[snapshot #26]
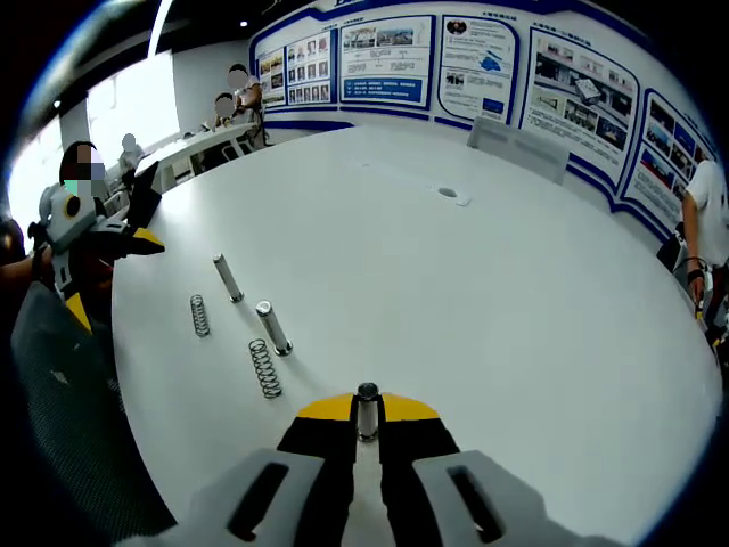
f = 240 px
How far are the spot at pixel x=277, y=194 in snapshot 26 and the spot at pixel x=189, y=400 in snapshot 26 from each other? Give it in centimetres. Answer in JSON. {"value_cm": 37.9}
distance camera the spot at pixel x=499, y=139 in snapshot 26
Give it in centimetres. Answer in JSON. {"value_cm": 73.5}
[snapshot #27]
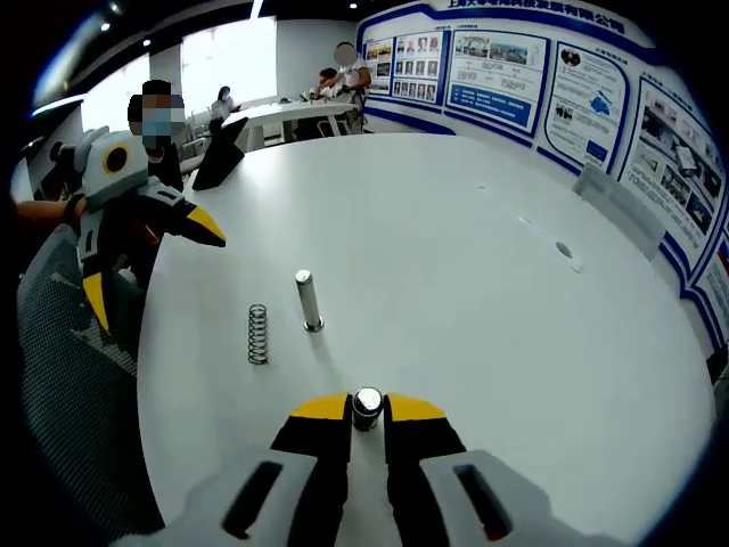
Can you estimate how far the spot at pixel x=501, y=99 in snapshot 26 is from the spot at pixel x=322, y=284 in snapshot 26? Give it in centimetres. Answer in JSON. {"value_cm": 208.0}
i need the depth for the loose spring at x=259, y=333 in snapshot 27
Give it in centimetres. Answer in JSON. {"value_cm": 18.6}
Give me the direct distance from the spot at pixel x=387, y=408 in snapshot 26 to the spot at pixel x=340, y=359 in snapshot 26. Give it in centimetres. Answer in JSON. {"value_cm": 11.0}
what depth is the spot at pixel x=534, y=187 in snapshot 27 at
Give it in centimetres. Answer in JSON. {"value_cm": 51.4}
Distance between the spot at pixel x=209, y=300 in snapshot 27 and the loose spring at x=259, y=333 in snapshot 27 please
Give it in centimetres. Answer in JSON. {"value_cm": 7.8}
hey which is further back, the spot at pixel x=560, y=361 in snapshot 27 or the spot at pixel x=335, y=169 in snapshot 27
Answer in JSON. {"value": "spot at pixel x=335, y=169 in snapshot 27"}
